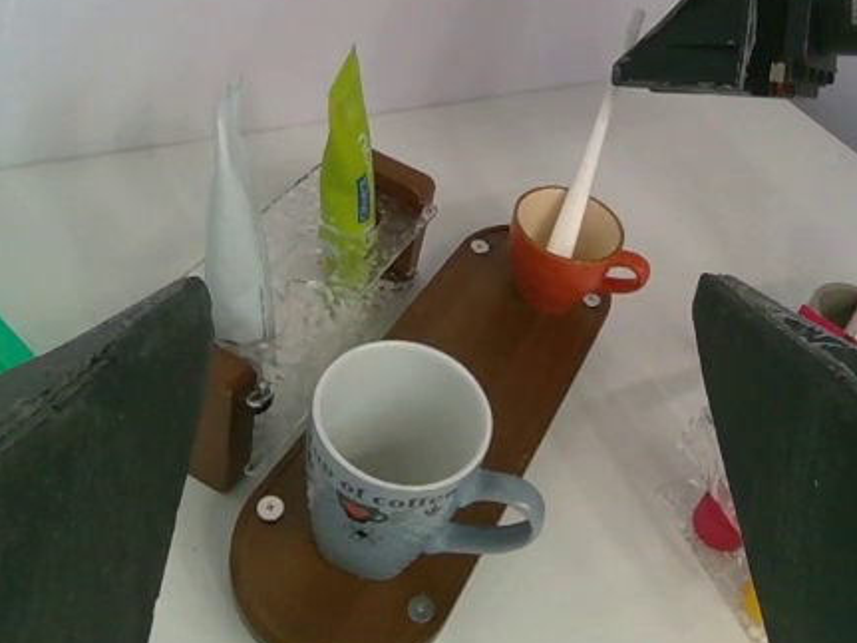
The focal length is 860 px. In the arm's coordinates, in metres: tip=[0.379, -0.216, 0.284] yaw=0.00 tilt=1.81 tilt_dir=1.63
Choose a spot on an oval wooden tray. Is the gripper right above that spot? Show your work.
Oval wooden tray: pixel (446, 323)
Spot straight below the gripper: below the image
Offset right in the image ≈ 0.042 m
Offset up in the image ≈ 0.239 m
Image right, in the arm's axes = (cos(yaw), sin(yaw)) = (cos(0.00), sin(0.00)) = (1.000, 0.000)
Image up, in the arm's axes = (-sin(yaw), cos(yaw)) = (0.000, 1.000)
Move = offset right × image right + offset up × image up = 0.042 × (1.000, 0.000) + 0.239 × (0.000, 1.000) = (0.042, 0.239) m
Target = tip + move = (0.379, -0.216) + (0.042, 0.239) = (0.421, 0.023) m
Length of the move = √(0.042² + 0.239²) = 0.243 m
Lined up (within 0.02 m)? 0.243 ≥ 0.02, so no
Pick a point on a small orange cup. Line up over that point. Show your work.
Small orange cup: pixel (565, 271)
Spot straight below the gripper: below the image
Offset right in the image ≈ 0.099 m
Offset up in the image ≈ 0.244 m
Image right, in the arm's axes = (cos(yaw), sin(yaw)) = (cos(0.00), sin(0.00)) = (1.000, 0.000)
Image up, in the arm's axes = (-sin(yaw), cos(yaw)) = (0.000, 1.000)
Move = offset right × image right + offset up × image up = 0.099 × (1.000, 0.000) + 0.244 × (0.000, 1.000) = (0.099, 0.244) m
Target = tip + move = (0.379, -0.216) + (0.099, 0.244) = (0.478, 0.028) m
Length of the move = √(0.099² + 0.244²) = 0.263 m
Lined up before moving (within 0.02 m)? 0.263 ≥ 0.02, so no
